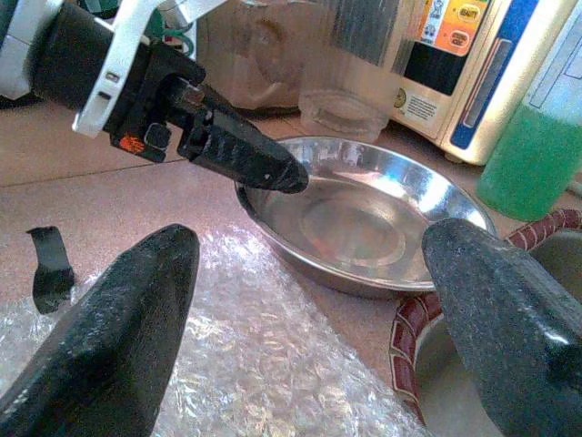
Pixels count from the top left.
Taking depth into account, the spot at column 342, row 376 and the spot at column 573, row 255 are 29.7 cm apart.
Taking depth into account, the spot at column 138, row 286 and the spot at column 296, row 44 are 32.9 cm apart.
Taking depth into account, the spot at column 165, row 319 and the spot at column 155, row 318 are 0.5 cm apart.
